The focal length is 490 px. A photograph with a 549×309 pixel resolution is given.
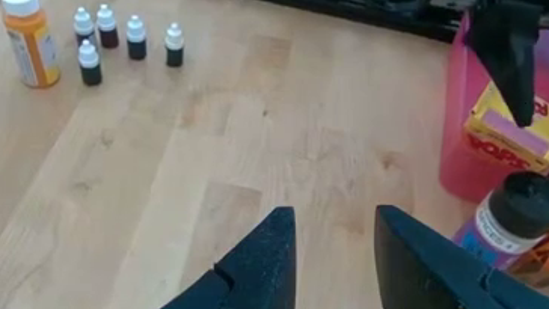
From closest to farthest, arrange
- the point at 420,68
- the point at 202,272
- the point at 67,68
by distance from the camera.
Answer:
the point at 202,272, the point at 67,68, the point at 420,68

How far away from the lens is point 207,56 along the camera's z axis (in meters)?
0.532

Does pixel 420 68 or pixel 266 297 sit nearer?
pixel 266 297

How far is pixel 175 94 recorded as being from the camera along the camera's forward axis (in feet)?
1.609

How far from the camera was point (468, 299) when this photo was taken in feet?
0.213

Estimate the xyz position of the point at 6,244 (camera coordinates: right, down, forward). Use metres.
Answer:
(-0.201, 0.068, 0.372)

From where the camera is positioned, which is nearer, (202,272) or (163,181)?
(202,272)

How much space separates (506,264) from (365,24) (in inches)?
13.96

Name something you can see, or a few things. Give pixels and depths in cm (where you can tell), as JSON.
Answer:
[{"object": "orange bottle", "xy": [27, 27], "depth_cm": 41.6}, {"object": "yellow box", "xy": [507, 133]}]

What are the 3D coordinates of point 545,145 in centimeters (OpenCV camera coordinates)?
(20.7, -0.7, 36.6)

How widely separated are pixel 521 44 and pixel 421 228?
10.48 inches

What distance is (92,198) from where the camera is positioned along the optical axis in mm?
406

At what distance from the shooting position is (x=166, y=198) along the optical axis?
0.417m

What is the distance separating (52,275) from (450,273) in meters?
0.354

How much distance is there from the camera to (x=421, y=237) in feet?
0.288

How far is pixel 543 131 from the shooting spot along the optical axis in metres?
0.368

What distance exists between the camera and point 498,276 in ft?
0.235

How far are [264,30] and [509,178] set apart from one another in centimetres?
33.5
